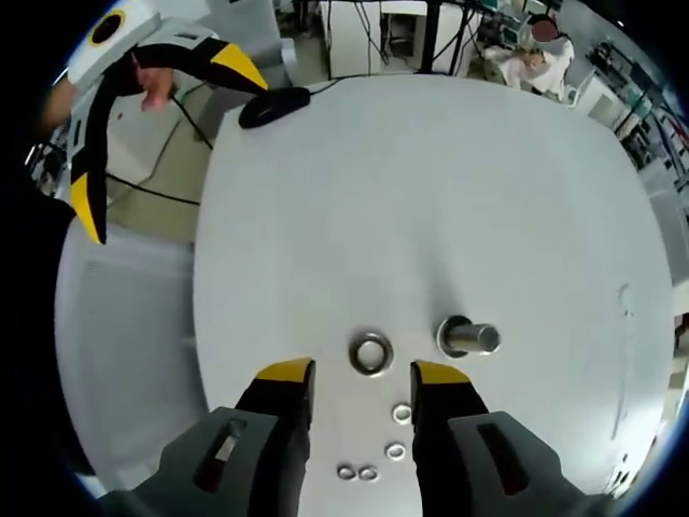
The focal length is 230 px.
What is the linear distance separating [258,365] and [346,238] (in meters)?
0.143

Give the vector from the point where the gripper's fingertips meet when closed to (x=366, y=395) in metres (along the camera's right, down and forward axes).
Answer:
(0.007, 0.049, 0.043)

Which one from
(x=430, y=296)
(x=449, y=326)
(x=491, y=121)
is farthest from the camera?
(x=491, y=121)

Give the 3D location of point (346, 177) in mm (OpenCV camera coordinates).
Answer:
(-8, -90, 226)

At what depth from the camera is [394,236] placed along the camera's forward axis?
205 mm

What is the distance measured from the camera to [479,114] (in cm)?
25.1

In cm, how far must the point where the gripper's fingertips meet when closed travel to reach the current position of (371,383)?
6.0

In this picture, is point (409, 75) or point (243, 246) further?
point (409, 75)

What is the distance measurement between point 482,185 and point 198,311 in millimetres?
338

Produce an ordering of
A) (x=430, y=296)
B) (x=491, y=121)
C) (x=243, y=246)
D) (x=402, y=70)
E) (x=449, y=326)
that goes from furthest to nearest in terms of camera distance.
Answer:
(x=402, y=70)
(x=491, y=121)
(x=243, y=246)
(x=430, y=296)
(x=449, y=326)

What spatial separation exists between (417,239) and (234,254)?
0.181m

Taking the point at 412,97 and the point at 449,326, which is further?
the point at 412,97

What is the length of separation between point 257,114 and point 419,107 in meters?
0.225

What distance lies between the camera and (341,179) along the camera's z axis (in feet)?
0.742

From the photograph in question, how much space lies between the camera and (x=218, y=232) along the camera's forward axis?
0.220 metres

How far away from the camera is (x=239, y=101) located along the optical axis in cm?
73.8

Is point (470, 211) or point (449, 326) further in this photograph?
point (470, 211)

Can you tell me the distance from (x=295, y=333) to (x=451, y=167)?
0.771 ft

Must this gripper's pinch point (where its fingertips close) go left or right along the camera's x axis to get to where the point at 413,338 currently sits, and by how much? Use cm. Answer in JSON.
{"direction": "right", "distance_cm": 4.6}

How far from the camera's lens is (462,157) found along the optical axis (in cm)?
22.7

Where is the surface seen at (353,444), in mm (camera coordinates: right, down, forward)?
(0, 159, 155)

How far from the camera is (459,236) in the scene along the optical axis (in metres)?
0.201

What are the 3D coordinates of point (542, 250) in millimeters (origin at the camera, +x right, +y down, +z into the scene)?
(210, -15, 191)

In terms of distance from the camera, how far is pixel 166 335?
0.598 ft

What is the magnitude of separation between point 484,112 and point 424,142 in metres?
0.151

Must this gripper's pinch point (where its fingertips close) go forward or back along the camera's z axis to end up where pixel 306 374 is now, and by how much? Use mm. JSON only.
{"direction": "back", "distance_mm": 39}

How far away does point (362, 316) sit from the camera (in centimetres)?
18.7
